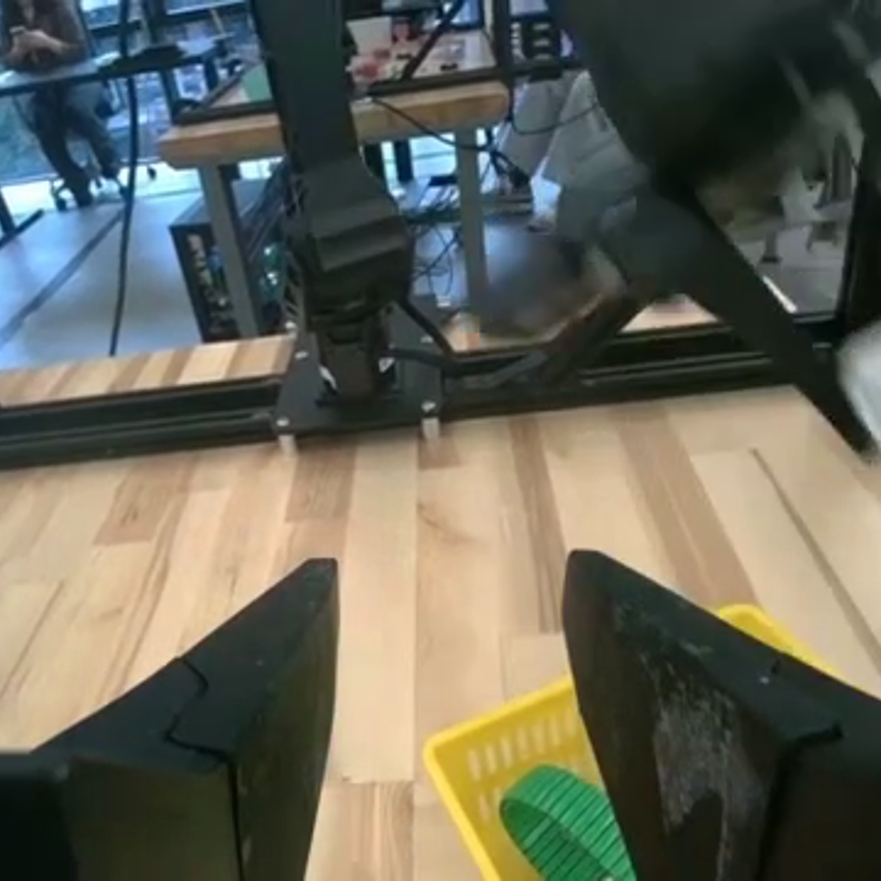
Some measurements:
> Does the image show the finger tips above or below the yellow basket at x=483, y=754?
above
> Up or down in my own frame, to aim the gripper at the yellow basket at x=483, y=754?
down
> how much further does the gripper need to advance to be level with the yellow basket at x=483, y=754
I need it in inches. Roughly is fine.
roughly 6 in
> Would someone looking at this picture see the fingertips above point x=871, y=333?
no
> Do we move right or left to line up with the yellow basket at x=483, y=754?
right
